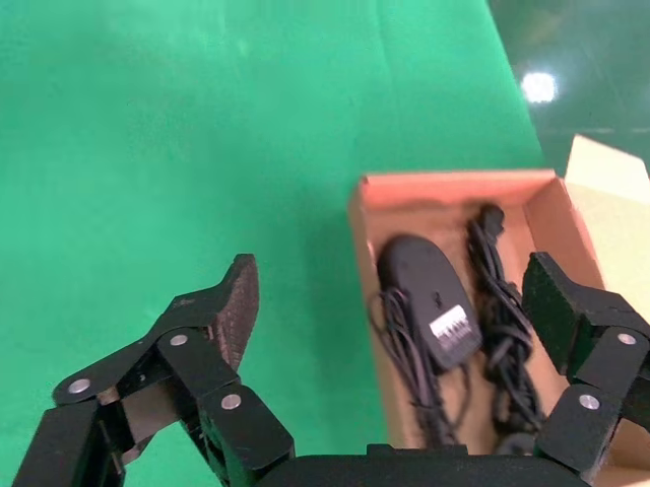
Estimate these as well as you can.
1. How far off is pixel (56,369) from whoever took this picture in cm?
28
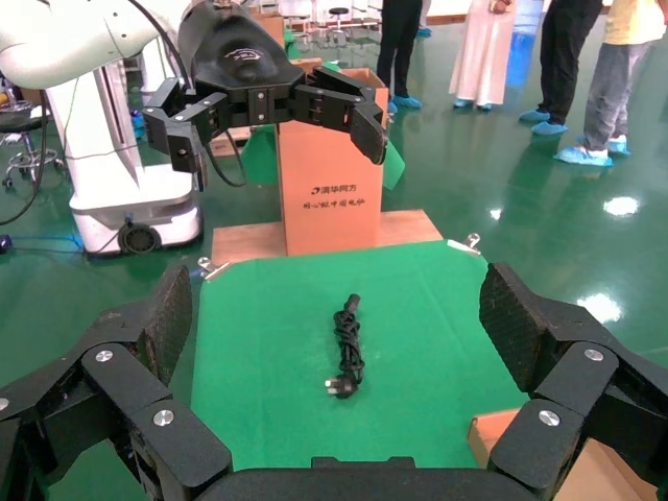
2. How far off is pixel (248,199) from whoever took this picture in cm?
281
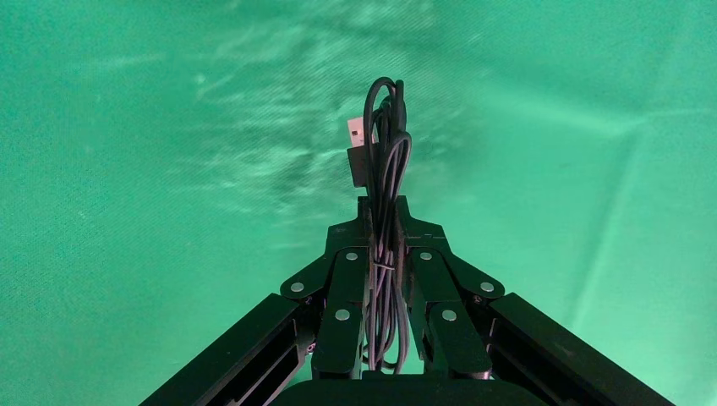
3. How far off is pixel (165,365) from whoever took this picture in cm?
21
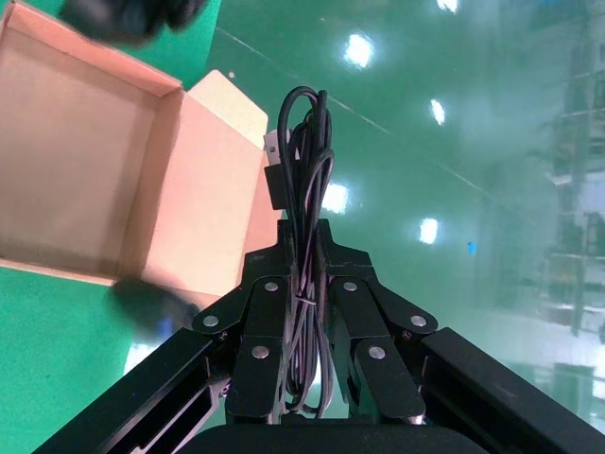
4. How far off is pixel (248,291) from whoever took this picture in cm?
11
